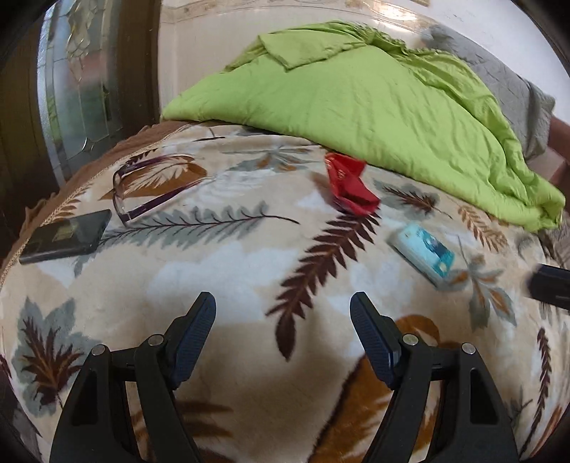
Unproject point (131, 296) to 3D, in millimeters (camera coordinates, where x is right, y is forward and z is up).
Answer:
(-121, 140, -47)

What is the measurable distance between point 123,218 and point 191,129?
343 mm

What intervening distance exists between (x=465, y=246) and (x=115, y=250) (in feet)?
1.46

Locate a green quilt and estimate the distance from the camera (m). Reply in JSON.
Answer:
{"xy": [356, 89], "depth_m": 0.396}

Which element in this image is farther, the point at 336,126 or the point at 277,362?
the point at 336,126

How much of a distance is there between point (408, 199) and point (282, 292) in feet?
0.94

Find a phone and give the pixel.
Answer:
[66,237]

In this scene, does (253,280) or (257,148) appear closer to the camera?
(253,280)

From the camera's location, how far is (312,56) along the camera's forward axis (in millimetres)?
394

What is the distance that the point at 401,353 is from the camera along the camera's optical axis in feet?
0.21

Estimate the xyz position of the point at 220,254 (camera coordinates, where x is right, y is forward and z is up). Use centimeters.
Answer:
(-5.5, 18.7, -1.5)

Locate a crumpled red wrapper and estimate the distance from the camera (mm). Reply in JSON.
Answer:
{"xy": [351, 185], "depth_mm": 247}

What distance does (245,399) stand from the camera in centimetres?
10.1

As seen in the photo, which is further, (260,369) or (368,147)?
(368,147)

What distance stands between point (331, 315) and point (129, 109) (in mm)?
1010

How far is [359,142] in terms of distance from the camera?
39.8 cm

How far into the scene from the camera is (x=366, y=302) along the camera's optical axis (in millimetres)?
96

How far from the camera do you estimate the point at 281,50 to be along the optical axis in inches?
16.31

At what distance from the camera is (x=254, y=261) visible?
0.601 feet

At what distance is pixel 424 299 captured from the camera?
17.6 cm

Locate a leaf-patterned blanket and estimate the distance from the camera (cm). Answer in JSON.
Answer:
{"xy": [228, 271], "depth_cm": 17.3}
